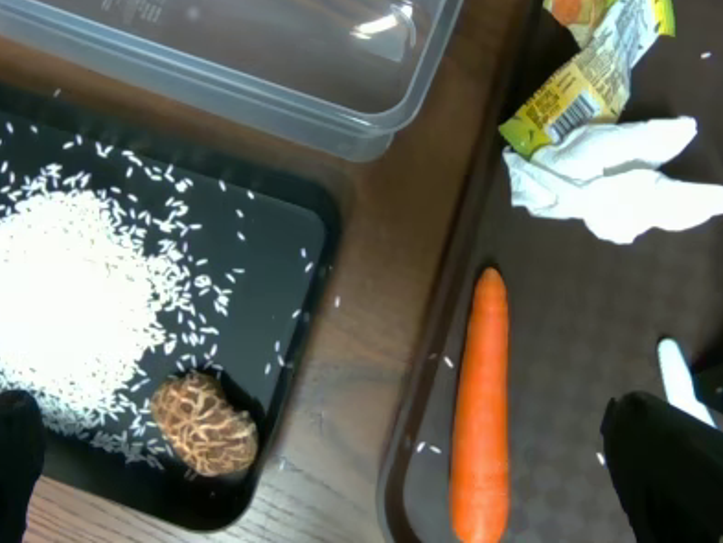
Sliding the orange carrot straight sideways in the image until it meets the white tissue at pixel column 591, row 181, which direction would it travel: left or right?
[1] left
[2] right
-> 2
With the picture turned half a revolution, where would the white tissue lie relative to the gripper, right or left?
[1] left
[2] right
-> 1
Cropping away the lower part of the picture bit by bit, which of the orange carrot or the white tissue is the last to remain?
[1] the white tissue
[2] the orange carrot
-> 1
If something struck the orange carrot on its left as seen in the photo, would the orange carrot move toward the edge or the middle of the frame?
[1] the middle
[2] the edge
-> 2
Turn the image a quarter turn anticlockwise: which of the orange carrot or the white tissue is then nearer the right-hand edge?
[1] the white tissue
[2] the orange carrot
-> 2
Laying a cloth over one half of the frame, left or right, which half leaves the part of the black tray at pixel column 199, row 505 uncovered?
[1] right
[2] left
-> 1
